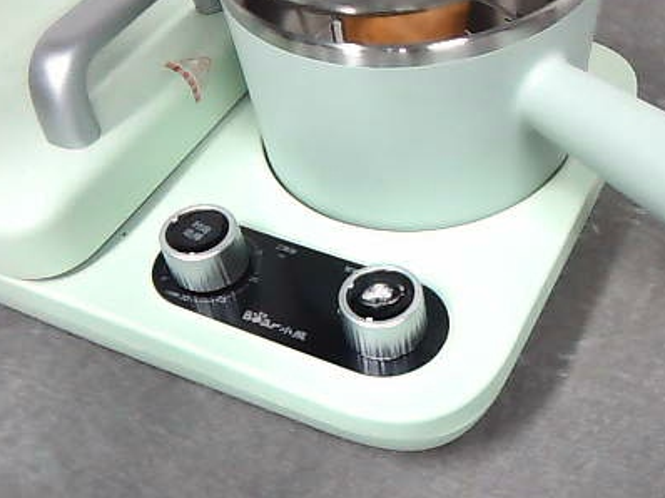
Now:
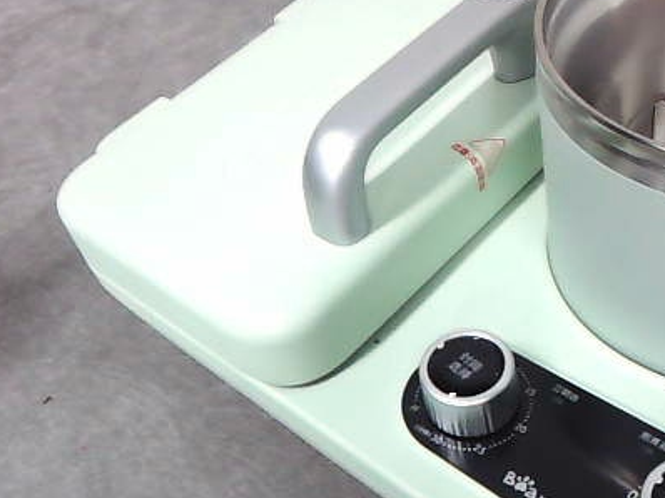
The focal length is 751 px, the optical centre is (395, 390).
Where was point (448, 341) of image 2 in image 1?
[181, 215]
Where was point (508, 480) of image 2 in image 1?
[247, 317]
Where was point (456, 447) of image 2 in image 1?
[202, 300]
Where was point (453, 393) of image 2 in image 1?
[190, 252]
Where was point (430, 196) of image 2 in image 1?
[150, 104]
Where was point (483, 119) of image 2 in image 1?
[189, 42]
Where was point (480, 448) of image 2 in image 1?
[221, 298]
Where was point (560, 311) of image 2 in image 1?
[276, 192]
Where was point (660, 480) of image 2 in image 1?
[352, 285]
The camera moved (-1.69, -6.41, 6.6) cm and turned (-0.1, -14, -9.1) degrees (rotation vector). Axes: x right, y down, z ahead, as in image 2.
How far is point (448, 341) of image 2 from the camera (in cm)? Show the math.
In image 1: (181, 215)
Lens distortion: small
Corrected for the turn = (181, 215) rotated by (0.1, 14, 9.1) degrees = (398, 203)
Shift in y = 203 - 341 = -138 px
Pixels from centre = 203 - 390 = -187 px
Depth = (focal length * move down - pixels from centre * move ahead) / shift = (751 * (-6.41) - (-187) * 6.6) / (-138) = (-4813.91 - (-1234.2)) / (-138) = -3579.71 / (-138) = 25.9 cm
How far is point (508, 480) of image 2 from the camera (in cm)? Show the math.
In image 1: (247, 317)
Lens distortion: small
Corrected for the turn = (247, 317) rotated by (0.1, 14, 9.1) degrees = (445, 309)
Shift in y = 309 - 480 = -171 px
Pixels from centre = 309 - 390 = -81 px
Depth = (focal length * move down - pixels from centre * move ahead) / shift = (751 * (-6.41) - (-81) * 6.6) / (-171) = (-4813.91 - (-534.6)) / (-171) = -4279.31 / (-171) = 25.0 cm
